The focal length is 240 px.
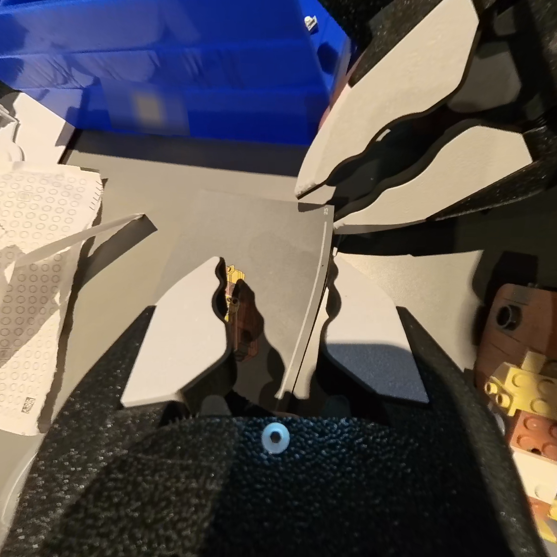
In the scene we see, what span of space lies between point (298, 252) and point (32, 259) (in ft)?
0.65

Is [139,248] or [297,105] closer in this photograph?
[297,105]

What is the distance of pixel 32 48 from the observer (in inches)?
6.16

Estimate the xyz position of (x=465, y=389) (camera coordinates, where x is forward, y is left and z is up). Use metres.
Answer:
(0.062, -0.049, -0.029)

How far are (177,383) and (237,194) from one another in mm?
161

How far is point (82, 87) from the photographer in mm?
183

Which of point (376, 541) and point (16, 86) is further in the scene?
point (16, 86)

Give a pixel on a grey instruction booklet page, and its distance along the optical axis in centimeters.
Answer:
(271, 233), 17.6 centimeters

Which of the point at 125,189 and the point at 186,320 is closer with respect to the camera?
the point at 186,320

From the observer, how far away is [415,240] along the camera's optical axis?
0.15 m

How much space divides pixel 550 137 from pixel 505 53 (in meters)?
0.04

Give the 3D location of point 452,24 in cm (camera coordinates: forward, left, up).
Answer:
(8.0, -5.9, 8.7)

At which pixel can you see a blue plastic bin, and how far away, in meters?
[180, 73], 0.144 meters

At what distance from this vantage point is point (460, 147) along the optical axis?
0.10m

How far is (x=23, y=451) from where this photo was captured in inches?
7.37

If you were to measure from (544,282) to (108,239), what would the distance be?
1.043 ft

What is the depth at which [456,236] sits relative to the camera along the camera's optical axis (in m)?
0.15

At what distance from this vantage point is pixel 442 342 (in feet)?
0.45

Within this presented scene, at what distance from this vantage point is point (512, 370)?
0.09m
